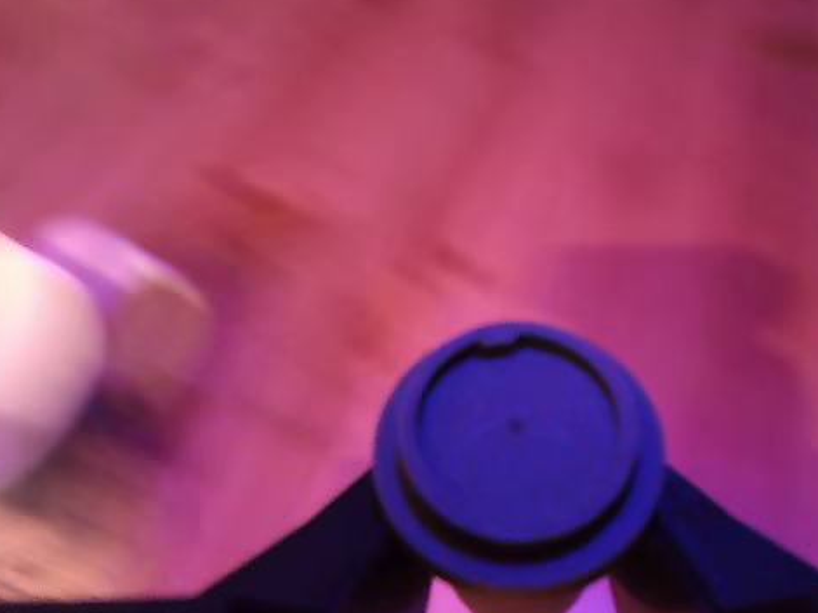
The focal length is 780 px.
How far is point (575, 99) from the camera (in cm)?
37.7
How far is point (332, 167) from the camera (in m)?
0.35
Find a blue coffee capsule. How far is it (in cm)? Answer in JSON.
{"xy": [520, 454], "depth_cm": 8.8}
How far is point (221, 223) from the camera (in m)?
0.33
